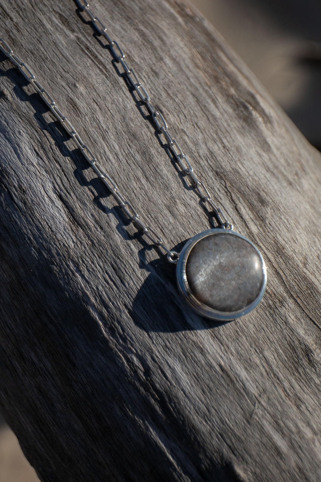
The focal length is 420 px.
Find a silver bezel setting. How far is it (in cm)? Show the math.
Location: (190, 295)
Opposite edges: (187, 241), (237, 317)
Size in pixels = sqrt((237 - 187)**2 + (317 - 241)**2) = 91 px
Actual size ~ 1.9 cm
Distance = focal length * actual size / size in pixels = 420 * 1.9 / 91 = 8.8 cm
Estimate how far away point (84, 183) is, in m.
0.09
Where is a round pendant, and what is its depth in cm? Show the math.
Location: (221, 275)
Opposite edges: (190, 239), (251, 309)
Size in pixels = sqrt((251 - 190)**2 + (309 - 239)**2) = 93 px
Actual size ~ 2.0 cm
Distance = focal length * actual size / size in pixels = 420 * 2.0 / 93 = 9.0 cm
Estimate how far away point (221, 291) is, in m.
0.09
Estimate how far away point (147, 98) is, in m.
0.10
